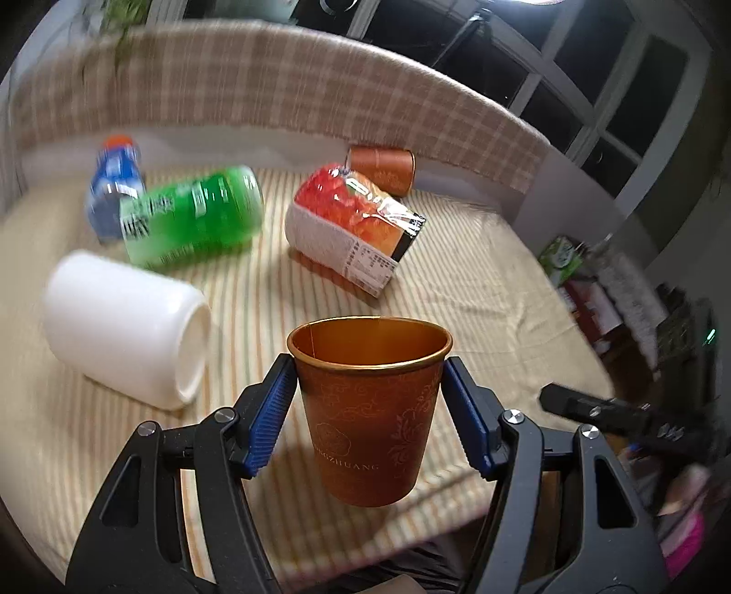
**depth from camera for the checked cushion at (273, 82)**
0.245 meters

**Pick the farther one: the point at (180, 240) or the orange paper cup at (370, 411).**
the point at (180, 240)

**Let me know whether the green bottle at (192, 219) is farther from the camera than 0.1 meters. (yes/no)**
yes

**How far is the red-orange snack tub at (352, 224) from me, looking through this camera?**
0.198 meters

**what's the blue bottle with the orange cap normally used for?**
It's normally used to hold a liquid, such as a drink.

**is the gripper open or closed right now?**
Closed around a cup

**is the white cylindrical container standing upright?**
No, it's on its side

